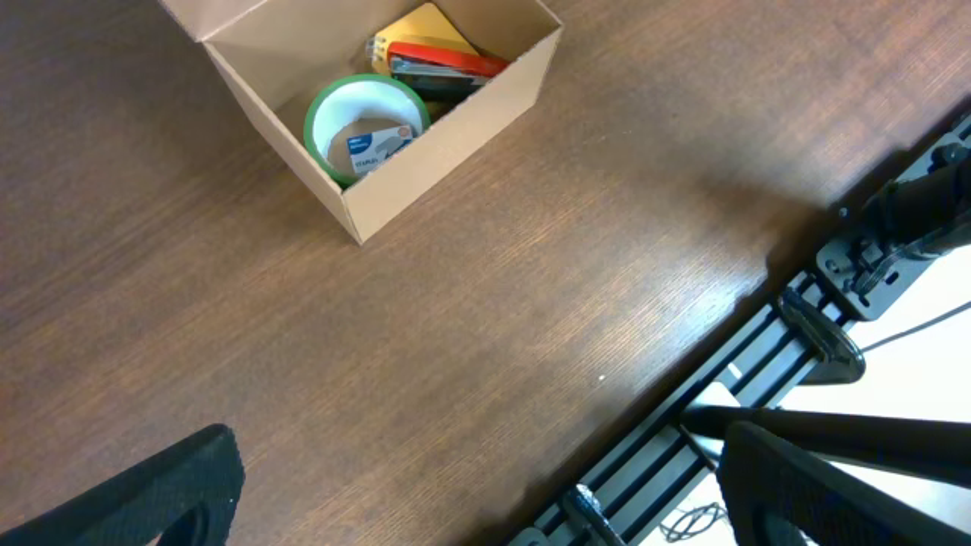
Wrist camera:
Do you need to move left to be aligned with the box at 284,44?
yes
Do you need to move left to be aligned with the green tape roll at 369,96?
yes
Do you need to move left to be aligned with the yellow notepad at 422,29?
yes
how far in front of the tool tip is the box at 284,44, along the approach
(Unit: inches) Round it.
12 inches
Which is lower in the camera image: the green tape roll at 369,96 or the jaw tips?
the jaw tips
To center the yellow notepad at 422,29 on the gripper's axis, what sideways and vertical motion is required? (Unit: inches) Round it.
left by 2 inches, then up by 3 inches
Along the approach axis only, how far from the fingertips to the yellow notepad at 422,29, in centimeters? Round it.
39 centimeters
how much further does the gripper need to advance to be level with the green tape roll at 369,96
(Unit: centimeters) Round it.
32 centimeters
